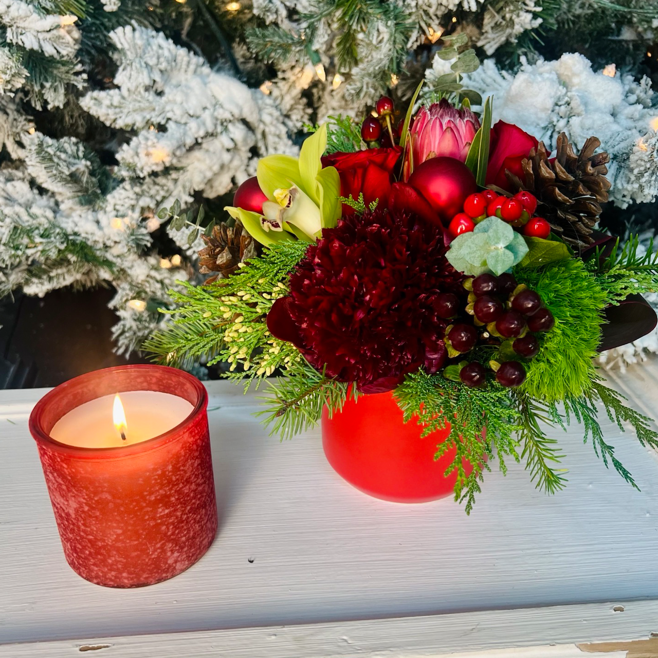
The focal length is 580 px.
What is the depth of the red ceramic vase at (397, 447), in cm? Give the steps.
Edges: (323, 450), (454, 450)
True span ≈ 10.6 cm
Apparent span = 454 - 323 = 131 px
Depth = focal length · true span / apparent span = 580 · 10.6 / 131 = 46.9 cm
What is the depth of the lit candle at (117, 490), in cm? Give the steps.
Edges: (121, 366), (121, 588)
True span ≈ 16.3 cm
Apparent span = 588 - 366 = 222 px
Depth = focal length · true span / apparent span = 580 · 16.3 / 222 = 42.6 cm
